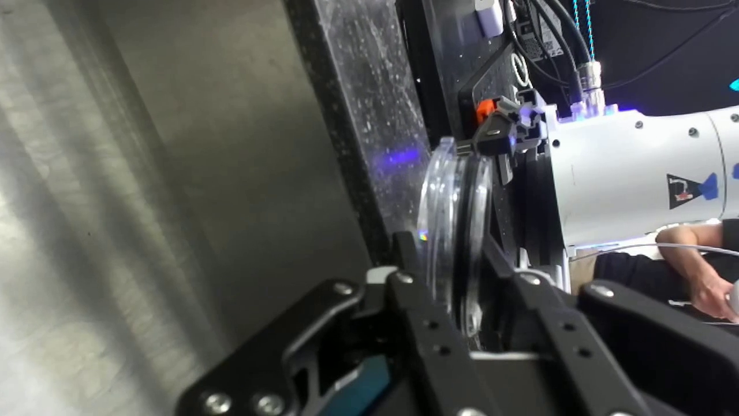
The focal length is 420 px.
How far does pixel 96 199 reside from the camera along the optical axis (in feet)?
0.633

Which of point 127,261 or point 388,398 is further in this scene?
point 127,261

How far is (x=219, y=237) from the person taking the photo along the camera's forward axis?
21.6cm

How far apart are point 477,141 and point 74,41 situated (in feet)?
0.780

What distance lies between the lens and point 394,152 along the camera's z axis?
19.2 cm

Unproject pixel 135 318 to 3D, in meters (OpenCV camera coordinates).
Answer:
(-0.115, 0.053, 0.209)

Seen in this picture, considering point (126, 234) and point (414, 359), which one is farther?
point (126, 234)

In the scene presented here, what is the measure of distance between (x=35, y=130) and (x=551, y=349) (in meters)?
0.204

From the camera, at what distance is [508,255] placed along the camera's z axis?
16.46 inches

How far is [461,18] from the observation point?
0.424 meters

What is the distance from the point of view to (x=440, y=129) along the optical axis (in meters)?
0.332

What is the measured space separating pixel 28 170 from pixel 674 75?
1.044 meters

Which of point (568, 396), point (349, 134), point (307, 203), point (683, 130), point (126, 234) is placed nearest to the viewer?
point (568, 396)

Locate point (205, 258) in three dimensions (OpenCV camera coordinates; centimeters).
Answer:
(-8.7, 2.6, 22.6)

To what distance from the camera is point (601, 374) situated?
80 mm

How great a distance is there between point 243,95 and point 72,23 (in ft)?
0.265

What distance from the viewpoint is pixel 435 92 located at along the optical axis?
32.1cm

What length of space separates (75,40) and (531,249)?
477 millimetres

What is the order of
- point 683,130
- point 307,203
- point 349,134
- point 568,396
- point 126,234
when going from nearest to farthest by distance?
point 568,396
point 349,134
point 307,203
point 126,234
point 683,130

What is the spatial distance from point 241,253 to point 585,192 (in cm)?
36.8

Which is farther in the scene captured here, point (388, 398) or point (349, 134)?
point (349, 134)

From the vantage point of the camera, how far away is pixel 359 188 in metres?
0.169

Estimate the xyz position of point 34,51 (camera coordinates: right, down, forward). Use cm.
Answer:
(-13.5, -6.4, 17.1)
